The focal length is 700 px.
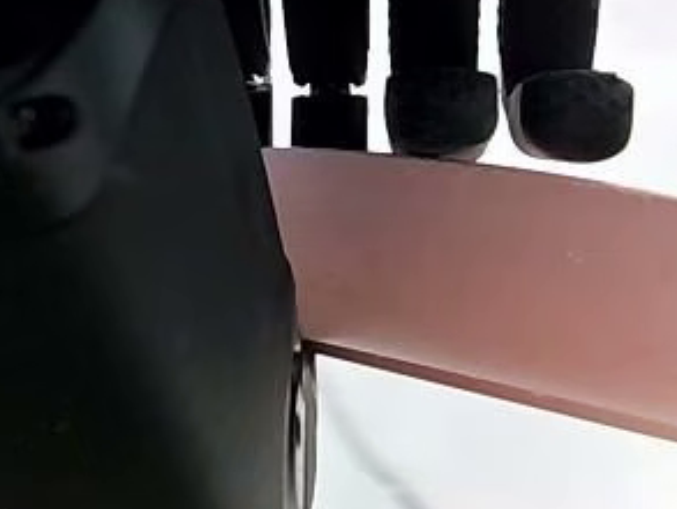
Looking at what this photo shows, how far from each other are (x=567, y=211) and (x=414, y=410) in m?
0.385

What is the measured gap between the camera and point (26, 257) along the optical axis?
50mm

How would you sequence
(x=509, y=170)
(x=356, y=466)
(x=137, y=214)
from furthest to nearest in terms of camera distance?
(x=356, y=466) → (x=509, y=170) → (x=137, y=214)

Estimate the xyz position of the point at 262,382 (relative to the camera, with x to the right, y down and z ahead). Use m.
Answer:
(-0.008, 0.013, 0.077)

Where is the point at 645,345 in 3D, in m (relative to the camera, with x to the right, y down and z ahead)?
(0.040, 0.012, 0.091)

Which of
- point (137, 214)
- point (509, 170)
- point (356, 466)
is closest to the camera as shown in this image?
point (137, 214)

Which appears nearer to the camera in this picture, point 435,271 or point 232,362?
point 232,362

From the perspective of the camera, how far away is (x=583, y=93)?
0.112 meters

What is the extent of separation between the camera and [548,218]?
0.088 meters

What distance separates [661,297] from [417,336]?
32 millimetres

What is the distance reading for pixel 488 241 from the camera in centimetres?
9.1

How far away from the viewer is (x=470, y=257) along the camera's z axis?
0.092m

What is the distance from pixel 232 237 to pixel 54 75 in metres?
0.026

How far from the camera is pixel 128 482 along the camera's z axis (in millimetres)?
68

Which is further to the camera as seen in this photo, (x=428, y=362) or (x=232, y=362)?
(x=428, y=362)

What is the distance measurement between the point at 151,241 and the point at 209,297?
0.010m

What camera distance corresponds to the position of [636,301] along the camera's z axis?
3.51 inches

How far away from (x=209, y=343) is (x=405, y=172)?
39 mm

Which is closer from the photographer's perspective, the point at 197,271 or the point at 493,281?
the point at 197,271

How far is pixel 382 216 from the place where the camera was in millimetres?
94

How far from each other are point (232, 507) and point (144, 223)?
0.036 m

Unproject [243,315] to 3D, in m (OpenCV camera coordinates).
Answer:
(-0.009, 0.006, 0.071)

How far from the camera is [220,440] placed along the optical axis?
0.071 metres
